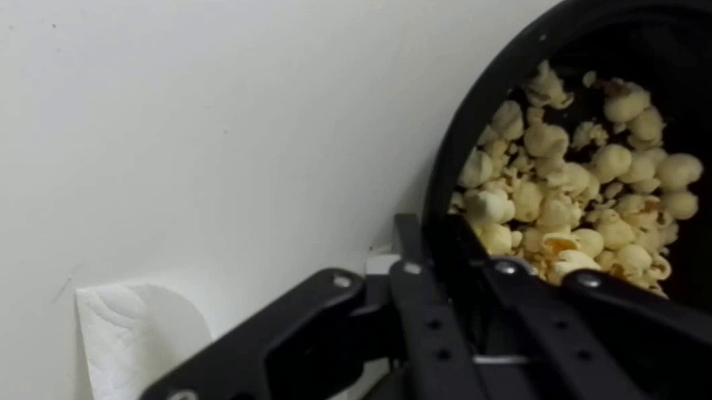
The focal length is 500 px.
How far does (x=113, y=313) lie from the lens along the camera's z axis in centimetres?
18.4

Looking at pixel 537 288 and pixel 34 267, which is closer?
pixel 537 288

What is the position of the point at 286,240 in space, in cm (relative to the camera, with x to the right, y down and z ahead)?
(-2.8, 1.6, 20.0)

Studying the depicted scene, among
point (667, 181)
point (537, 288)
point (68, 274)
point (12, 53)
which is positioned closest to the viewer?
point (537, 288)

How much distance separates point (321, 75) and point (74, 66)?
3.41 inches

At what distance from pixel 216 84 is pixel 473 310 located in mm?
118

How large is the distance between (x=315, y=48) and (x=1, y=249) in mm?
135

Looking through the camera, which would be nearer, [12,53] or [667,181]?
[12,53]

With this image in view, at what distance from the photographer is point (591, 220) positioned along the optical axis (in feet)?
0.68

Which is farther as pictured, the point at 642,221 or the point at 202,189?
the point at 642,221

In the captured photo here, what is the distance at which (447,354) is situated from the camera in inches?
3.54

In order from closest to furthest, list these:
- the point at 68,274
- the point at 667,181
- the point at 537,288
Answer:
the point at 537,288
the point at 68,274
the point at 667,181

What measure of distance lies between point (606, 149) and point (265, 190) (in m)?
0.14

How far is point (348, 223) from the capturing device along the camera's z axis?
0.21 m

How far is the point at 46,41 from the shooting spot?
16.2 centimetres

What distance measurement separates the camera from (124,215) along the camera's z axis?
18.1cm

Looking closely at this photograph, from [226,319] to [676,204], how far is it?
7.50 inches

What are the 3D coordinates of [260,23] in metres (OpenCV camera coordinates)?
(-0.035, -0.065, 0.180)

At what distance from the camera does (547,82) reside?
18.8cm

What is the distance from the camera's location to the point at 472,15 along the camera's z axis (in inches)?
7.91

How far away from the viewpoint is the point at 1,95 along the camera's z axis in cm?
16.2

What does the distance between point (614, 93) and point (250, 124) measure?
0.14 metres

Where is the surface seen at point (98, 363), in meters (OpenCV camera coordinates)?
(-0.098, 0.062, 0.186)
